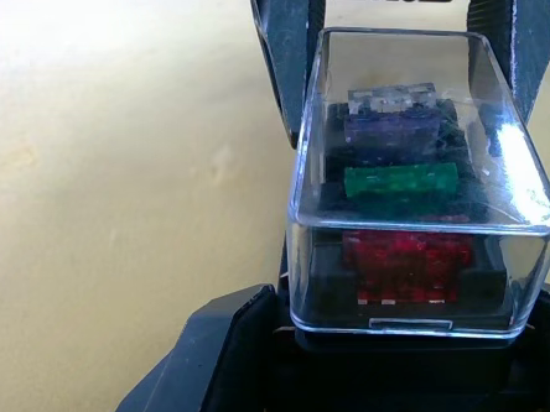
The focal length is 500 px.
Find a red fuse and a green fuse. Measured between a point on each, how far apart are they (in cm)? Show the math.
Red fuse: at (403, 266), depth ≈ 8.0 cm
Green fuse: at (436, 176), depth ≈ 8.6 cm
Offset across the image ≈ 1.7 cm
Depth offset = 8.6 − 8.0 = 0.6 cm
Straight-line distance = √(offset across the image² + depth offset²) = √(1.7² + 0.6²) = 1.8 cm
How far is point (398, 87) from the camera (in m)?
0.107
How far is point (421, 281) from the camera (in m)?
0.082
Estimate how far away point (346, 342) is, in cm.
8.7
